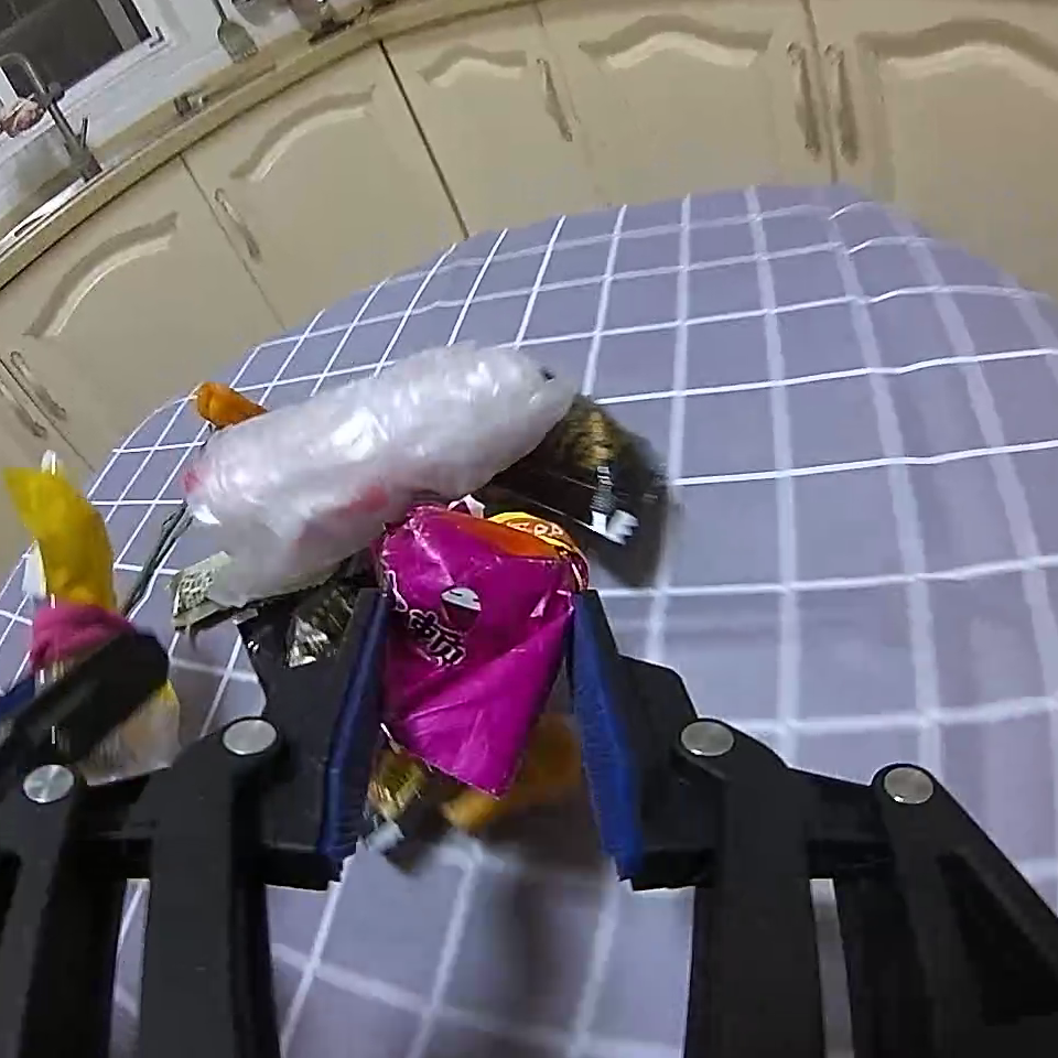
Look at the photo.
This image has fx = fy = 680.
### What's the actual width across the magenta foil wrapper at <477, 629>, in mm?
30 millimetres

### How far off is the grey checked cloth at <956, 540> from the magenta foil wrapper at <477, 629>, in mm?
127 millimetres

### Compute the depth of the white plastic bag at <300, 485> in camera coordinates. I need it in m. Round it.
0.17 metres

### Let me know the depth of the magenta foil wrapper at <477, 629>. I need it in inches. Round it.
4 inches

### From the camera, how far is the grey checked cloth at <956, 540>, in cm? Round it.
14 centimetres

